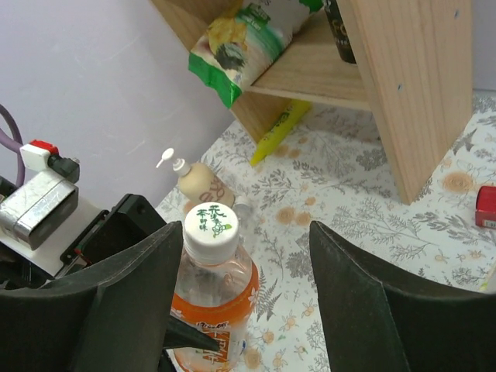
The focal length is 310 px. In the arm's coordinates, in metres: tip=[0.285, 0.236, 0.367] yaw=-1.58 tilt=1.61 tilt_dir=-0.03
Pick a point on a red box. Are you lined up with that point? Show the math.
Red box: at (483, 213)
Spot straight below the gripper: (390, 370)
Gap right in the image: about 0.168 m
Gap up in the image: about 0.151 m
Image right, in the arm's axes = (cos(yaw), sin(yaw)) = (cos(-1.58), sin(-1.58)) = (-0.009, -1.000)
Image up, in the arm's axes = (-sin(yaw), cos(yaw)) = (1.000, -0.009)
Move = gap right * image right + gap up * image up = 0.168 * (-0.009, -1.000) + 0.151 * (1.000, -0.009) = (0.149, -0.169) m
Goal = tip + move = (0.285, 0.236) + (0.149, -0.169) = (0.434, 0.067) m
Length of the move = sqrt(0.149^2 + (-0.169)^2) = 0.225 m
Lined up (within 0.02 m)? 0.225 >= 0.02, so no
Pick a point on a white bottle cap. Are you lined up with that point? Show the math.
White bottle cap: at (211, 224)
Spot straight below the gripper: (390, 370)
Gap right in the image: about -0.021 m
Gap up in the image: about 0.010 m
Image right, in the arm's axes = (cos(yaw), sin(yaw)) = (cos(-1.58), sin(-1.58)) = (-0.009, -1.000)
Image up, in the arm's axes = (-sin(yaw), cos(yaw)) = (1.000, -0.009)
Move = gap right * image right + gap up * image up = -0.021 * (-0.009, -1.000) + 0.010 * (1.000, -0.009) = (0.010, 0.021) m
Goal = tip + move = (0.285, 0.236) + (0.010, 0.021) = (0.295, 0.257) m
Length of the move = sqrt(0.010^2 + 0.021^2) = 0.023 m
Lined up (within 0.02 m)? 0.023 >= 0.02, so no
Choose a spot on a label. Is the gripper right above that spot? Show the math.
Label: at (222, 322)
Spot straight below the gripper: (390, 370)
Gap right in the image: about -0.050 m
Gap up in the image: about -0.018 m, after correcting for the viewing angle (in raw pixels, the point is above the landing spot)
Image right, in the arm's axes = (cos(yaw), sin(yaw)) = (cos(-1.58), sin(-1.58)) = (-0.009, -1.000)
Image up, in the arm's axes = (-sin(yaw), cos(yaw)) = (1.000, -0.009)
Move = gap right * image right + gap up * image up = -0.050 * (-0.009, -1.000) + (-0.018) * (1.000, -0.009) = (-0.018, 0.050) m
Goal = tip + move = (0.285, 0.236) + (-0.018, 0.050) = (0.267, 0.286) m
Length of the move = sqrt((-0.018)^2 + 0.050^2) = 0.053 m
Lined up (within 0.02 m)? 0.053 >= 0.02, so no
